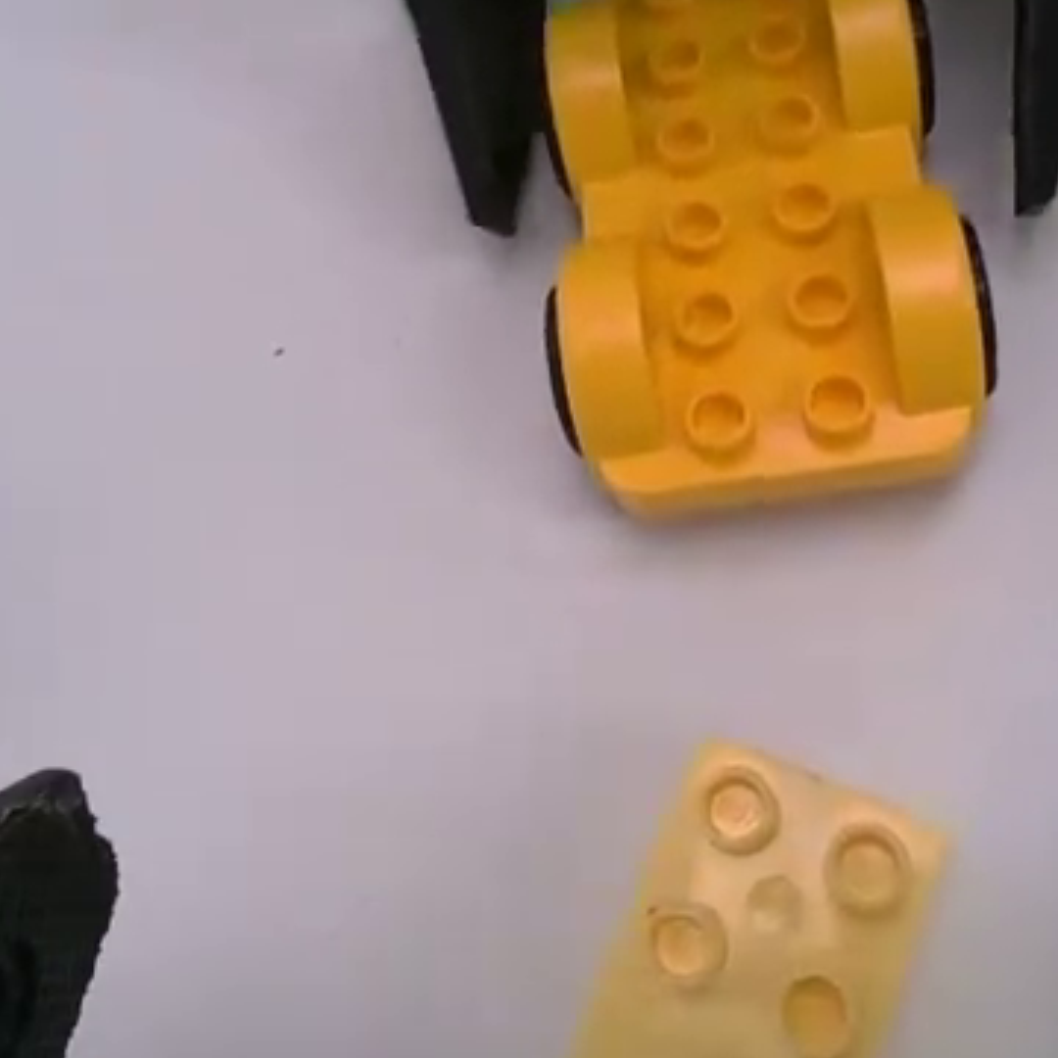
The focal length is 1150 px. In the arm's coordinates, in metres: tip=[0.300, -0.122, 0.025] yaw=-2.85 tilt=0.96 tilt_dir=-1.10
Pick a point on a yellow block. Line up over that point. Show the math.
Yellow block: pixel (750, 985)
Going straight down, the gripper lands at: (746, 891)
Offset right in the image: about 0.000 m
Offset up in the image: about -0.010 m
Image right, in the arm's axes = (cos(yaw), sin(yaw)) = (cos(-2.85), sin(-2.85)) = (-0.958, -0.287)
Image up, in the arm's axes = (-sin(yaw), cos(yaw)) = (0.287, -0.958)
Move = offset right * image right + offset up * image up = 0.000 * (-0.958, -0.287) + (-0.010) * (0.287, -0.958) = (-0.003, 0.010) m
New position = tip + move = (0.300, -0.122) + (-0.003, 0.010) = (0.297, -0.112) m
Length of the move = sqrt((-0.003)^2 + 0.010^2) = 0.010 m
Lined up before moving (within 0.02 m)? 0.010 < 0.02, so yes
